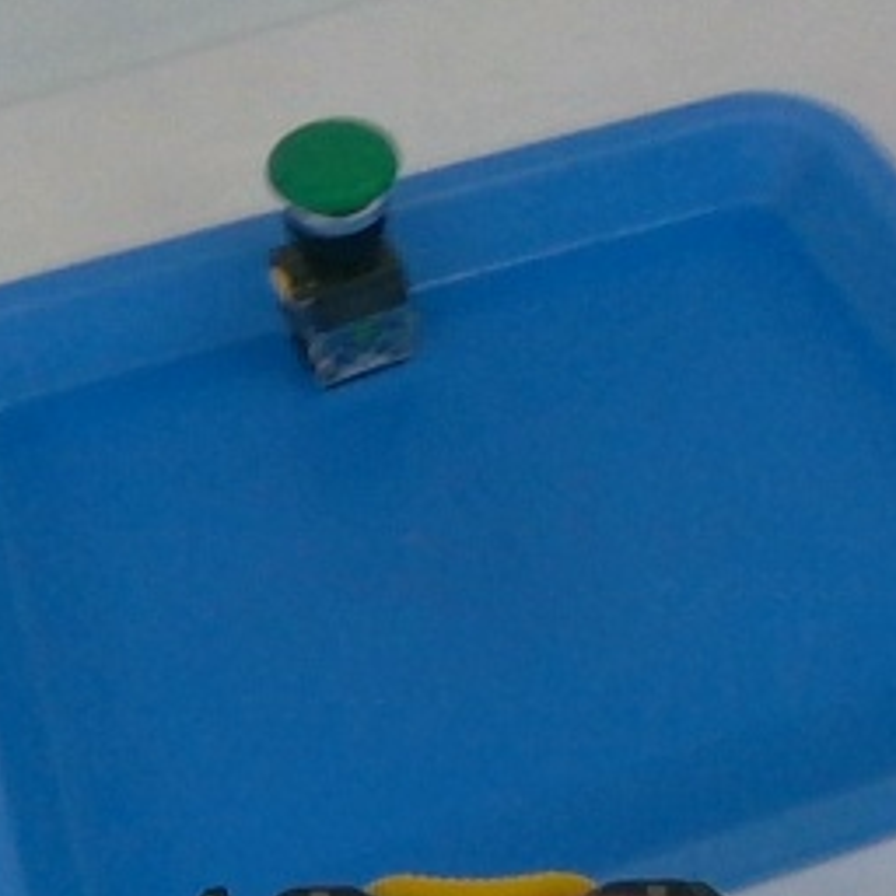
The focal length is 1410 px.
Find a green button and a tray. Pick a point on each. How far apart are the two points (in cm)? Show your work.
Green button: pixel (334, 169), depth ≈ 39.3 cm
Tray: pixel (736, 554), depth ≈ 40.0 cm
Offset in the image plane ≈ 15.7 cm
Depth offset = 40.0 - 39.3 = 0.7 cm
Total distance = √(offset in the image plane² + depth offset²) = √(15.7² + 0.7²) = 15.7 cm
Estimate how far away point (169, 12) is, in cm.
57.4
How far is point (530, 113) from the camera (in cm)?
52.4
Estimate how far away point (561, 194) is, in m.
0.46
